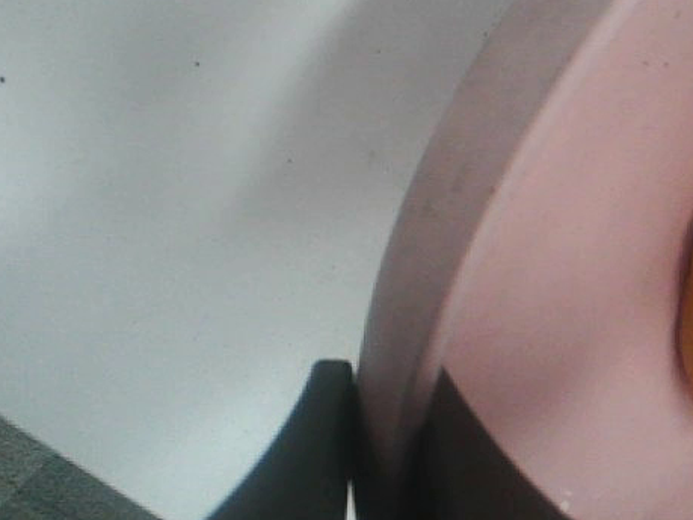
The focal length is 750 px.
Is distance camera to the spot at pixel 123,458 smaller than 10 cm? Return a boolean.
false
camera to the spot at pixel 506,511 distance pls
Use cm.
About 7.7 cm.
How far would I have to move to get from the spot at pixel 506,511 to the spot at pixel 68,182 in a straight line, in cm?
Estimated: 13.4 cm.
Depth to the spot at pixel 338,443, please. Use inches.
About 3.6 in.
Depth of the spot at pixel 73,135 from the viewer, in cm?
17.2 cm or so.
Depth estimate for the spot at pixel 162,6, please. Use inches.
That's 6.7 in.
